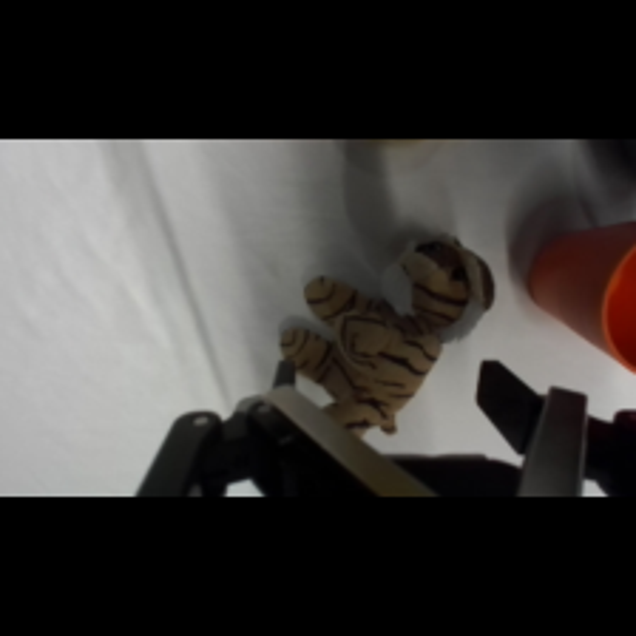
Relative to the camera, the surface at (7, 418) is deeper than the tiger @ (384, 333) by 3.7 inches.
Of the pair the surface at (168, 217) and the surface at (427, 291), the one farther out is the surface at (168, 217).
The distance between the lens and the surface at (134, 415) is 10.6 inches.
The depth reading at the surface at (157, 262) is 9.3 inches.
